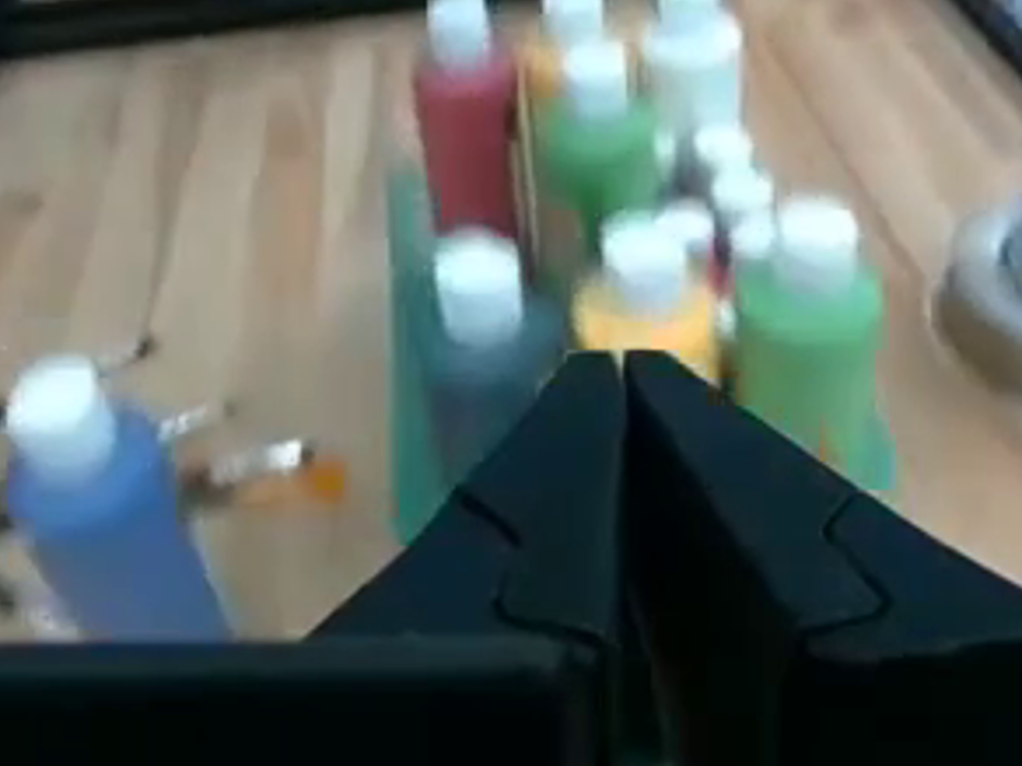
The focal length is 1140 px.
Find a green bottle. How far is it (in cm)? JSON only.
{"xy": [596, 169], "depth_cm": 46.0}
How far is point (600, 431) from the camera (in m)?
0.085
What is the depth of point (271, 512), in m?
0.497
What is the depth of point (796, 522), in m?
0.070
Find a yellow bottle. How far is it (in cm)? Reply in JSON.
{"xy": [645, 309], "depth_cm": 36.3}
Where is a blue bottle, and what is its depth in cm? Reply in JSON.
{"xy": [92, 487], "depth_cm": 33.2}
